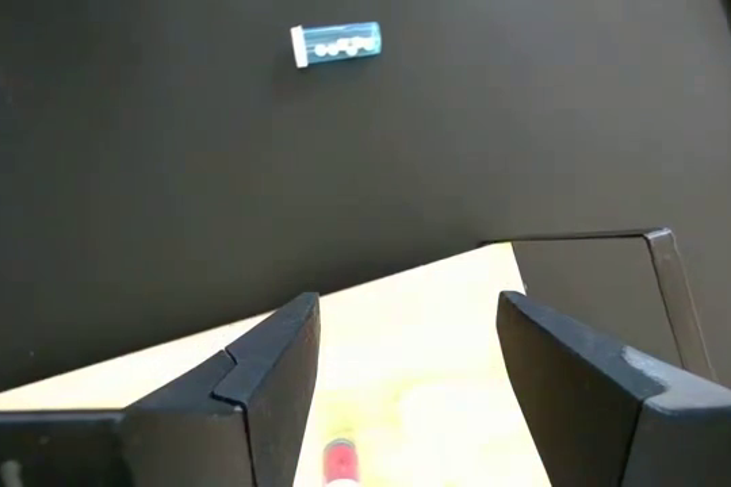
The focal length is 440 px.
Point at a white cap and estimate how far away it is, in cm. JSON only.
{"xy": [301, 52], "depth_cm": 30.9}
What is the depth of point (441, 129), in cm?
33.6
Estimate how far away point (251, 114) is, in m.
0.322
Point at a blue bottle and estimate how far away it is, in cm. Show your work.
Location: (333, 42)
Edge pixels: (294, 48), (380, 33)
Size in pixels = √((380 - 294)² + (48 - 33)²) = 87 px
Real size ≈ 6.2 cm
Distance = focal length × real size / size in pixels = 440 × 6.2 / 87 = 31.4 cm
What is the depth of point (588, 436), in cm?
7.0
